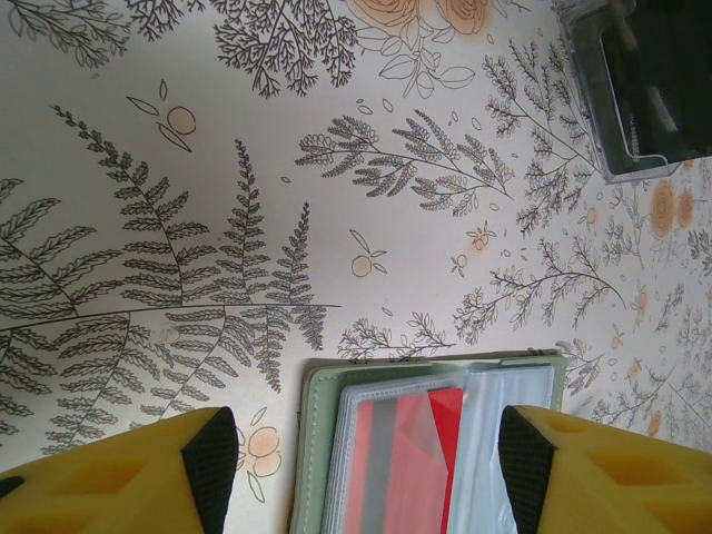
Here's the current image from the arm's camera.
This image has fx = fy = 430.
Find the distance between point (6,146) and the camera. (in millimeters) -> 96 millimeters.
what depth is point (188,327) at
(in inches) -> 4.8 inches.
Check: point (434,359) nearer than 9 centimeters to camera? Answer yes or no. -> No.
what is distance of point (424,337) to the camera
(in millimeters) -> 176 millimeters.
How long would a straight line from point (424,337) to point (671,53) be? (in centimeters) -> 17.5 centimeters.
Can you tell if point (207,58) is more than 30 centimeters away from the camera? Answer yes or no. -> No.
